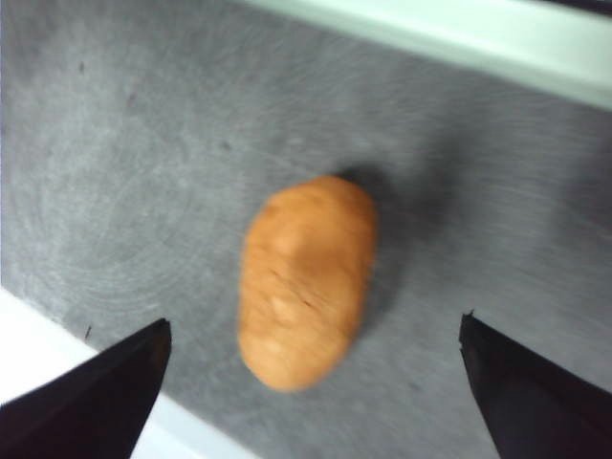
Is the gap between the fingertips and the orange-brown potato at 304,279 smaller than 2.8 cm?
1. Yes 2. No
2. No
